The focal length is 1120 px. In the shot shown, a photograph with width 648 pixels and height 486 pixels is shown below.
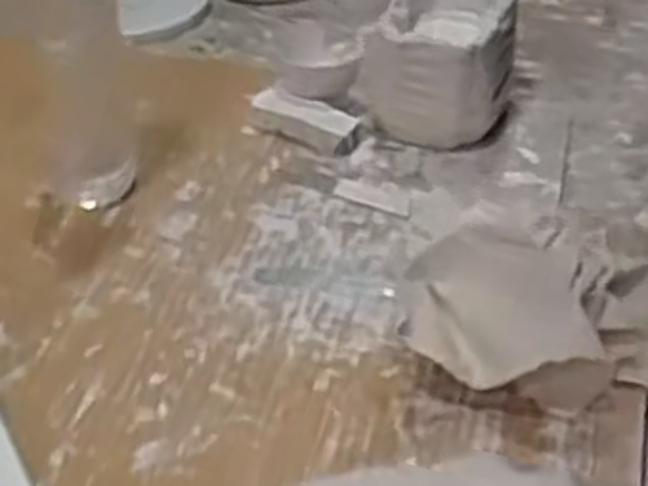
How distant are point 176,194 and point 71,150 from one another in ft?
0.260

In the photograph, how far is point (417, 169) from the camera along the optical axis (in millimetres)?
750

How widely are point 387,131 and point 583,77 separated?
0.556ft

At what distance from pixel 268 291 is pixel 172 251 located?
0.072m

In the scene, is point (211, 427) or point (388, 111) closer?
point (211, 427)

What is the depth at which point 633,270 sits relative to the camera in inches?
25.33

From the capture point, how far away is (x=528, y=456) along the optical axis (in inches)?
22.28

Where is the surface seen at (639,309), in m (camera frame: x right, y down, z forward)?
(0.168, 0.035, 0.623)

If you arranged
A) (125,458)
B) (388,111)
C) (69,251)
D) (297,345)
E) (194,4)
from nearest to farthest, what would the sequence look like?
(125,458) → (297,345) → (69,251) → (388,111) → (194,4)

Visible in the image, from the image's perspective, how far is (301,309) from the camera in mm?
639

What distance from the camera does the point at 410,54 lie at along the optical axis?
720 mm

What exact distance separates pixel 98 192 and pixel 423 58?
0.226 meters

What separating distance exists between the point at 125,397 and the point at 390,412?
5.44 inches

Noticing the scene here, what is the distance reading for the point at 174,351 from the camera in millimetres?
610

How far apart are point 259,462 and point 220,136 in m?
0.294

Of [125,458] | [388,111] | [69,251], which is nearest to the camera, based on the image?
[125,458]

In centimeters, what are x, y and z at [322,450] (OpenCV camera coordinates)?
(-0.1, 10.2, 56.1)

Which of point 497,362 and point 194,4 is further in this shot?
point 194,4

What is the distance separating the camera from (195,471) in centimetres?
54.7

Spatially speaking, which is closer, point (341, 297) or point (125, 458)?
point (125, 458)

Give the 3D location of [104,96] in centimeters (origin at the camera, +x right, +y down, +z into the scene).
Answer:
(-15.4, -10.3, 77.7)

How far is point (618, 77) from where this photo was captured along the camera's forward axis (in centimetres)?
84.6

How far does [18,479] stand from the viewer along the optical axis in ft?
1.742
